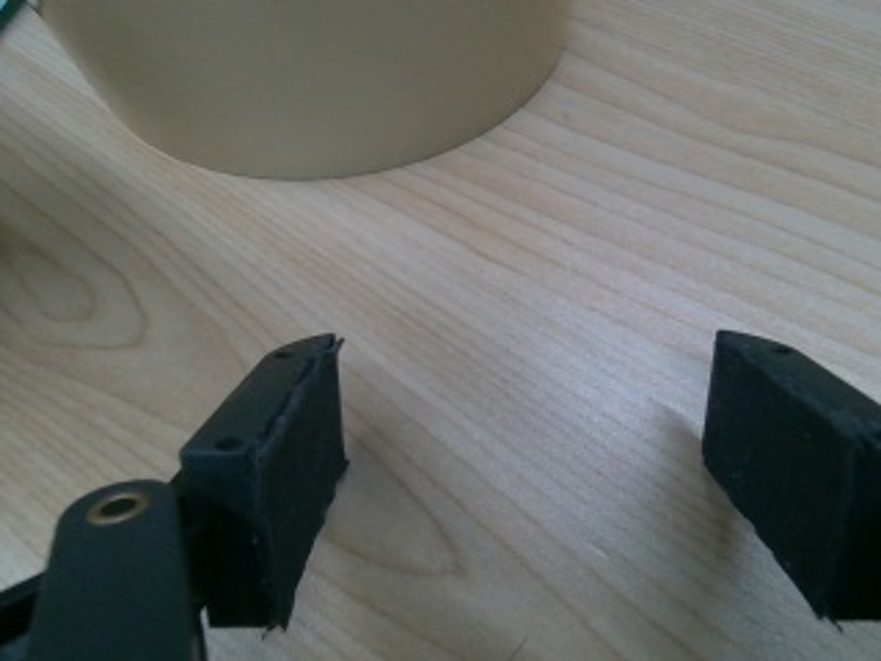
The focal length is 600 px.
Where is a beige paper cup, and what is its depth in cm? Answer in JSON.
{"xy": [273, 89], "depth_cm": 11.6}
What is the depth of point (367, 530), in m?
0.10
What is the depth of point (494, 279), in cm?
12.5
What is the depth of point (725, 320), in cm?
11.9
